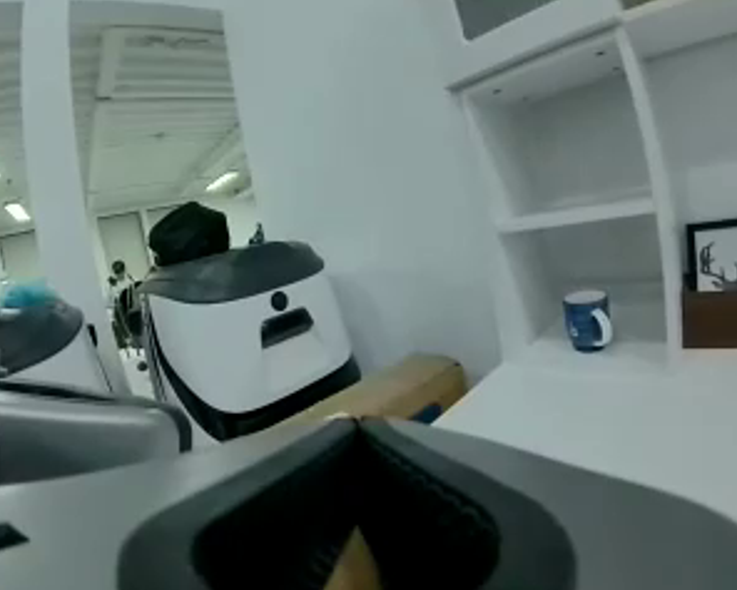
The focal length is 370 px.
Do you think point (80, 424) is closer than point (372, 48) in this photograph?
Yes

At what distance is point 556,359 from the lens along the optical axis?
2.043ft

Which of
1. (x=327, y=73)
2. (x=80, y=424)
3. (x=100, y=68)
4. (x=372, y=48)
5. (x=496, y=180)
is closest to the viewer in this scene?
(x=80, y=424)

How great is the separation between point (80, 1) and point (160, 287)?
4.914 ft

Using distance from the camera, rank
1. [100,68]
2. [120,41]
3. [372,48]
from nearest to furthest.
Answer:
[372,48]
[120,41]
[100,68]

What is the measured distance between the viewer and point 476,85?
0.554 metres

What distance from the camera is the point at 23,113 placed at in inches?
42.01

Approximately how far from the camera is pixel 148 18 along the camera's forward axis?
1440 millimetres

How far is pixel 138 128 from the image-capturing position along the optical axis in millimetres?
3022

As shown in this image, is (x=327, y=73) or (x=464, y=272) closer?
(x=464, y=272)

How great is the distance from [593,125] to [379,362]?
3.127 ft

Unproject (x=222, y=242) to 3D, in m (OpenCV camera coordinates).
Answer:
(-0.478, -0.164, 1.174)

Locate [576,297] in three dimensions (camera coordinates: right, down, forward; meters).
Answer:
(0.361, 0.012, 0.610)

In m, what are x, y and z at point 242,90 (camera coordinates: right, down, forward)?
(-0.617, -0.978, 1.599)

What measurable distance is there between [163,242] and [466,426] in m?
1.031

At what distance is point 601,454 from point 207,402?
34.10 inches

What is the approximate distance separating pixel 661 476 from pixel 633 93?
1.531 ft

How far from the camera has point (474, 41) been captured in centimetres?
51.2

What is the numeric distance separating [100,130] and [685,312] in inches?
159.41

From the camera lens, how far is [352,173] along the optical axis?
1171 mm

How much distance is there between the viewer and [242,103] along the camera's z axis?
1.636m

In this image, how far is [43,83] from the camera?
1.103 m

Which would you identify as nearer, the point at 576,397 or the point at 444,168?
the point at 576,397
